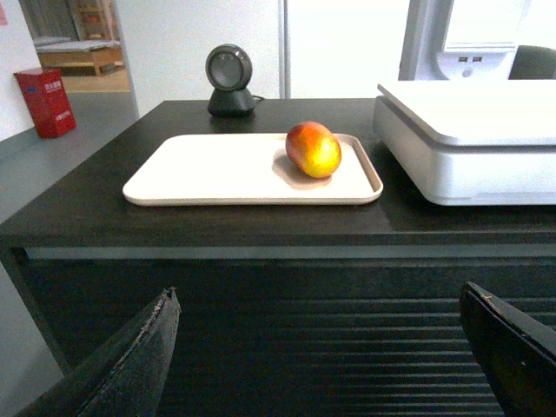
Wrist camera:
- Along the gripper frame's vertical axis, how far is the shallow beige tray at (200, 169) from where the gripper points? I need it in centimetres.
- down 11.9 cm
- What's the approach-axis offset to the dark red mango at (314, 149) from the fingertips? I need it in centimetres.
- about 32.5 cm
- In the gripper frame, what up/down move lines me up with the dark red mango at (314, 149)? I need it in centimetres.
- down 7.5 cm
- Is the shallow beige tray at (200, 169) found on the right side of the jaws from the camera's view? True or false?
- false
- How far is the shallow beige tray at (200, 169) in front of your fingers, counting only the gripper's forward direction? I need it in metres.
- about 0.369 m
